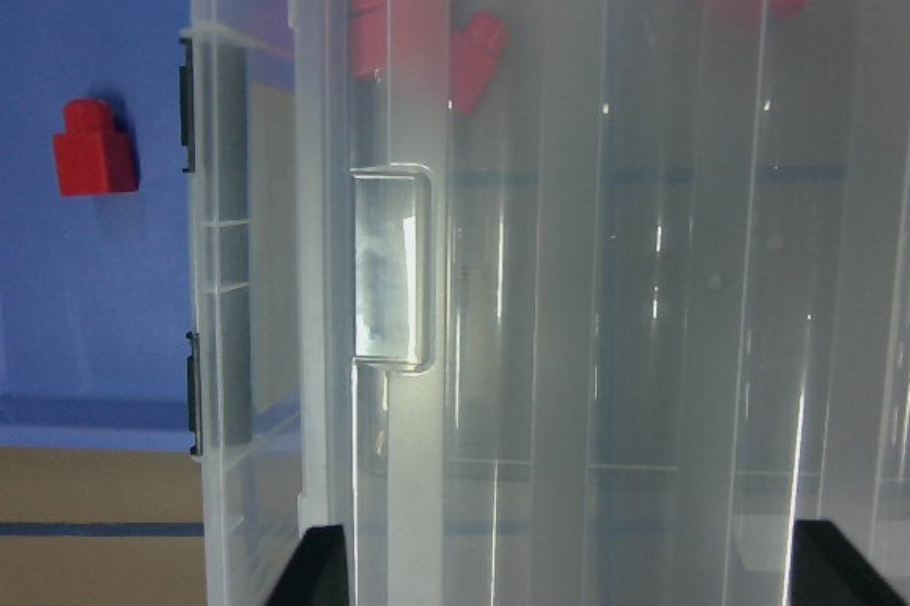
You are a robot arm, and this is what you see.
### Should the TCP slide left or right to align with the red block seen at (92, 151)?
Left

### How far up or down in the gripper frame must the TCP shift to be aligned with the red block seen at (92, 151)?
0.100 m up

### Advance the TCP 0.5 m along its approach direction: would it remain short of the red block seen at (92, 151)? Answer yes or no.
No

